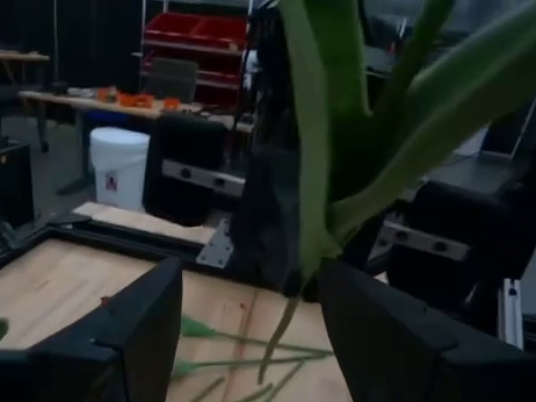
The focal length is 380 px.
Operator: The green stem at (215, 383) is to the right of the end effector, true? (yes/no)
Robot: no
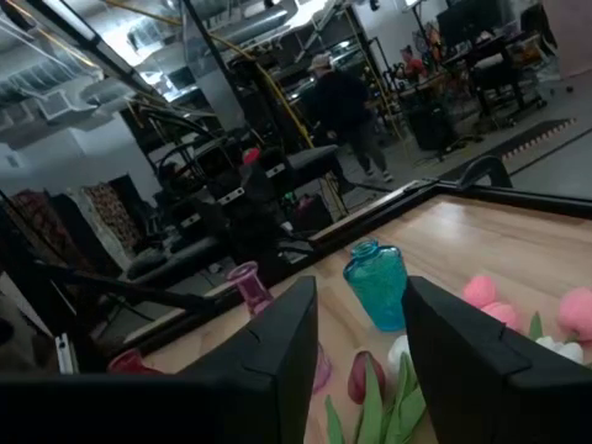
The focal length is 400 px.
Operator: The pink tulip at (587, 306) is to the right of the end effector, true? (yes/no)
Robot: yes
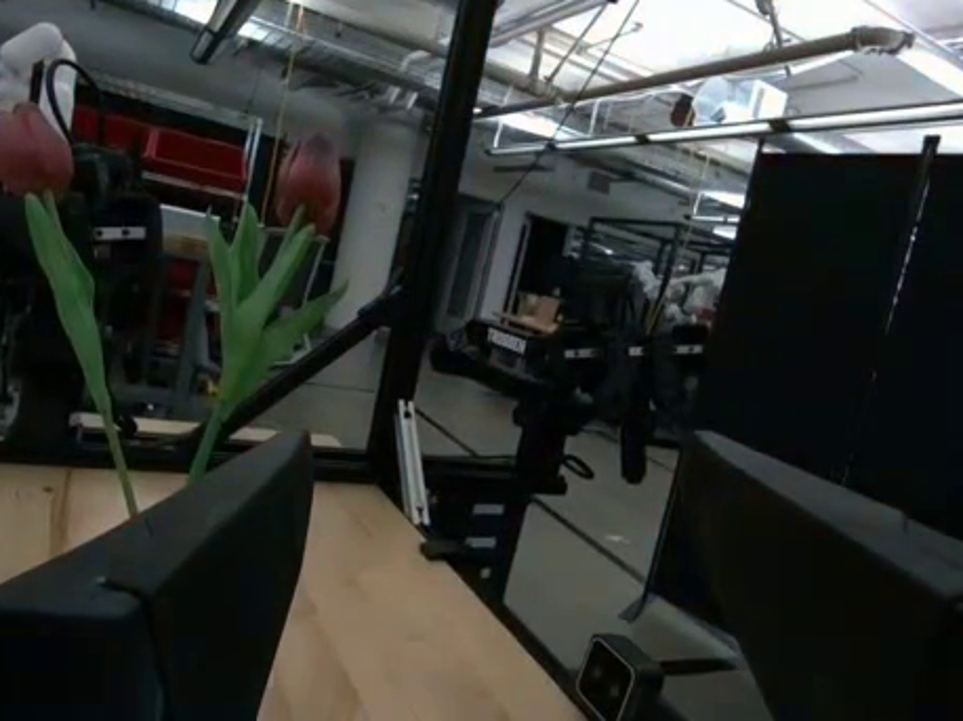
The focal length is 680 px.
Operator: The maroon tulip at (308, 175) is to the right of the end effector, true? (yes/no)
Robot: no
